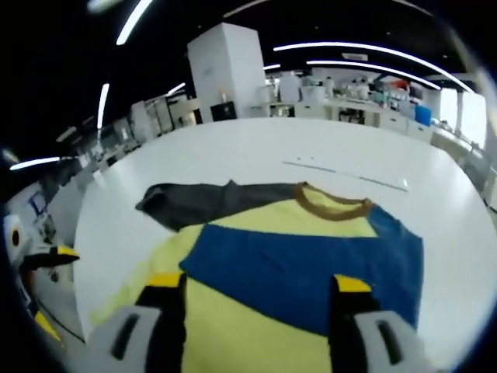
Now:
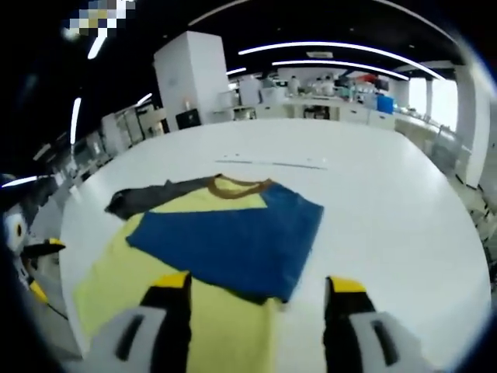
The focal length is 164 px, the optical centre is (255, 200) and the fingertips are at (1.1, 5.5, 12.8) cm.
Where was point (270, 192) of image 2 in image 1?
[375, 216]
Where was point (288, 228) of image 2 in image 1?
[403, 266]
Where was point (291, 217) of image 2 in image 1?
[402, 251]
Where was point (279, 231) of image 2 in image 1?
[396, 269]
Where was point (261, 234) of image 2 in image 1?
[380, 273]
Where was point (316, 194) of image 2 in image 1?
[409, 220]
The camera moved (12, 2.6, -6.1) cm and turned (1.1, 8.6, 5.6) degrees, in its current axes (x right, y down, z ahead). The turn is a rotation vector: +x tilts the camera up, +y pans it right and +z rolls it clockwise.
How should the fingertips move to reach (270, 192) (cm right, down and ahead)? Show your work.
Same point in image 1: (375, 216)
Lens distortion: too large to triangulate
Depth ≈ 28.1 cm
Right of the camera = (x - centre x) * depth / focal length = (270 - 255) * 28.1 / 164 = 2.6 cm
Down from the camera = (y - centre y) * depth / focal length = (192 - 200) * 28.1 / 164 = -1.4 cm
Offset = (right, down, depth) - fingertips = (2.6, -1.4, 28.1) - (1.1, 5.5, 12.8) = (1.5, -6.9, 15.3) cm
Between the fingers? no
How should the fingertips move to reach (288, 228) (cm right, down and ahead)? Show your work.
Same point in image 1: (403, 266)
Lens distortion: too large to triangulate
Depth ≈ 20.8 cm
Right of the camera ≈ 4.3 cm
Down from the camera ≈ 3.7 cm
Offset = (right, down, depth) - fingertips = (4.3, 3.7, 20.8) - (1.1, 5.5, 12.8) = (3.2, -1.8, 8.0) cm
Between the fingers? no
